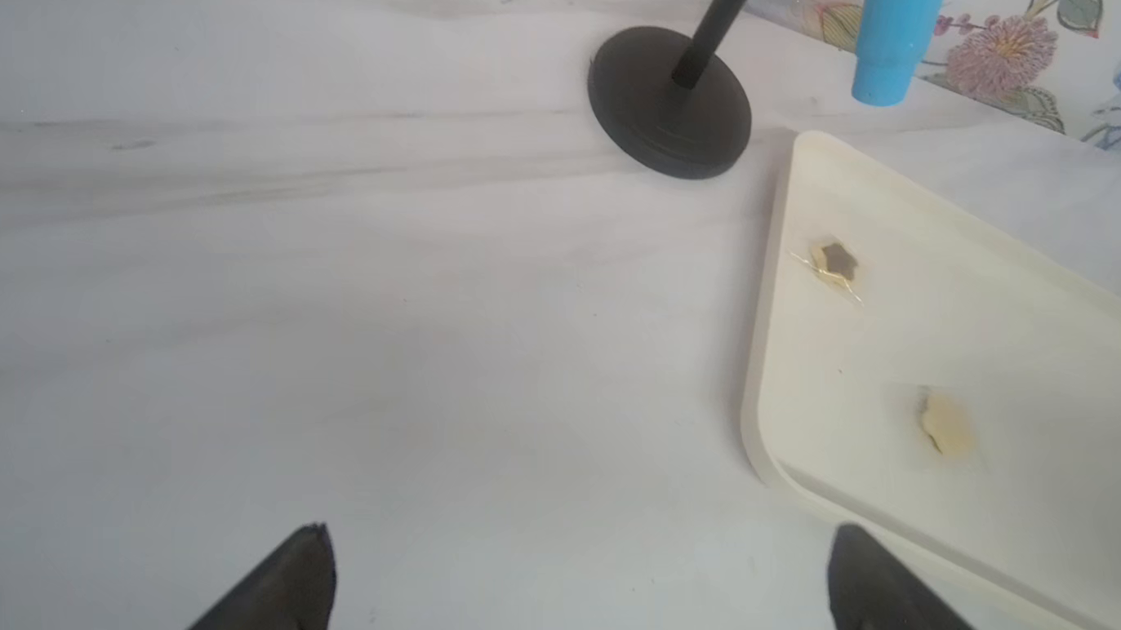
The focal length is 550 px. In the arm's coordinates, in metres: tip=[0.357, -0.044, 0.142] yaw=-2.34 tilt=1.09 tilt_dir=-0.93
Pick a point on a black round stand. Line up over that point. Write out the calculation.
Black round stand: pixel (679, 131)
Going straight down, the gripper lands at: (478, 605)
Offset right in the image ≈ 0.093 m
Offset up in the image ≈ 0.225 m
Image right, in the arm's axes = (cos(yaw), sin(yaw)) = (cos(-2.34), sin(-2.34)) = (-0.696, -0.718)
Image up, in the arm's axes = (-sin(yaw), cos(yaw)) = (0.718, -0.696)
Move = offset right × image right + offset up × image up = 0.093 × (-0.696, -0.718) + 0.225 × (0.718, -0.696) = (0.097, -0.223) m
New position = tip + move = (0.357, -0.044) + (0.097, -0.223) = (0.454, -0.267) m
Length of the move = √(0.097² + (-0.223)²) = 0.243 m
Lined up to begin with (within 0.02 m)? 0.243 ≥ 0.02, so no
